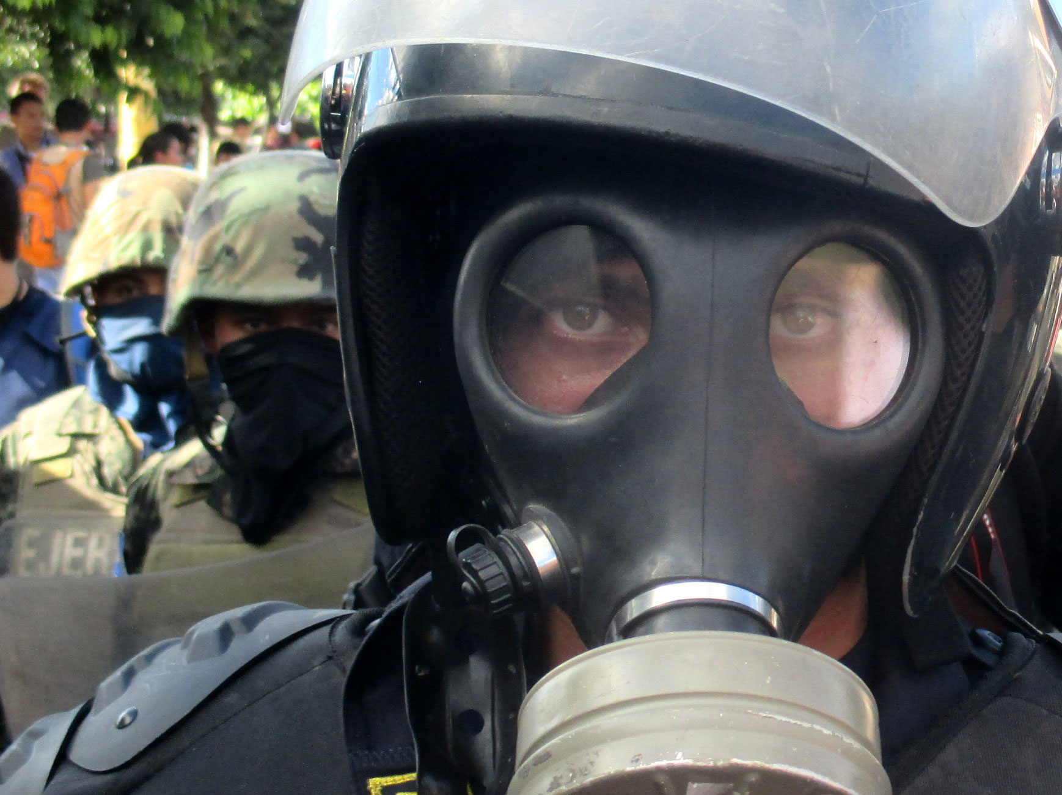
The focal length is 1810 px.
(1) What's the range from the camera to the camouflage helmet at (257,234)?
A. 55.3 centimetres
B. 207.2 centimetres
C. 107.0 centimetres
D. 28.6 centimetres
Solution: B
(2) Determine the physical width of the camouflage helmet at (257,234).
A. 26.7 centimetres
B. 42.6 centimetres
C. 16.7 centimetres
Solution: A
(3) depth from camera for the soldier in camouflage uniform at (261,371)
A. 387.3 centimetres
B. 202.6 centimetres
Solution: B
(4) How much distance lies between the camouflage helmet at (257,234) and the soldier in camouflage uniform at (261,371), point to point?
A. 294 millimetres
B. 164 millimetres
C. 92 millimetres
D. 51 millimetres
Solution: B
